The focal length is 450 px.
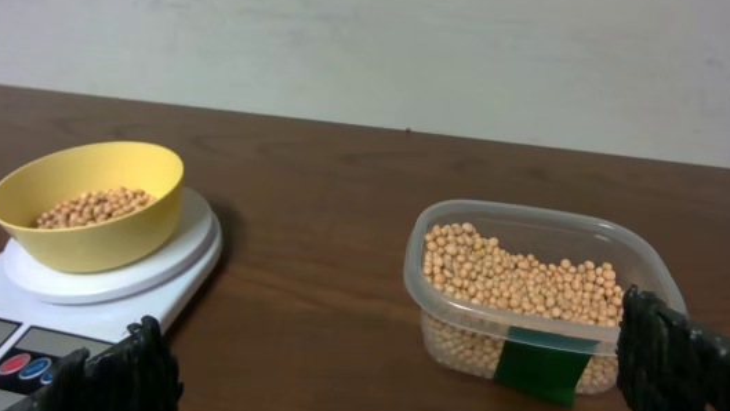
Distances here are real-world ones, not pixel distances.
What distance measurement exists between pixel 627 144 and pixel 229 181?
490mm

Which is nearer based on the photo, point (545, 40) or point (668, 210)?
point (668, 210)

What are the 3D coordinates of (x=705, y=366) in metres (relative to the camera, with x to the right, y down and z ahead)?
(0.052, 0.024, 0.066)

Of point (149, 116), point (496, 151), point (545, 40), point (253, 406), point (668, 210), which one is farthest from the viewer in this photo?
point (149, 116)

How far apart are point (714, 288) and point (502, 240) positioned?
0.667 ft

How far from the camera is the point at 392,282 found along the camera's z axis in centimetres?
36.4

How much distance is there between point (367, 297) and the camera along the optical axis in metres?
0.348

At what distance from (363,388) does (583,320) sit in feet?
0.468

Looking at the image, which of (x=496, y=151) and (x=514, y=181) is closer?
(x=514, y=181)

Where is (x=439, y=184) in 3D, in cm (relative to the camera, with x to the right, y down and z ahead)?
(8.4, -2.4, 50.0)

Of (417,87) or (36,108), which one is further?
(36,108)

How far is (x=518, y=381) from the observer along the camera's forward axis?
27.2 cm

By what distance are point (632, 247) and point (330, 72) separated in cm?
42.7

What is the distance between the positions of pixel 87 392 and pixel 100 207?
312 mm

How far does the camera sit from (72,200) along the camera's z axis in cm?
34.7

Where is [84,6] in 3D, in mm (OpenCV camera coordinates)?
(-384, -274, 614)

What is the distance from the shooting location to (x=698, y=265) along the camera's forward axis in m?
0.391

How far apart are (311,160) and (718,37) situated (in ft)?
1.580

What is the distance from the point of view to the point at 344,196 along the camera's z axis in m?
0.471

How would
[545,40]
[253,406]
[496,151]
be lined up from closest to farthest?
1. [253,406]
2. [545,40]
3. [496,151]

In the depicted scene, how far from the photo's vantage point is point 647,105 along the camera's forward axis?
53.0cm

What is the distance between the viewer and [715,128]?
1.729 feet

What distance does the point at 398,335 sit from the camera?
31.7 cm
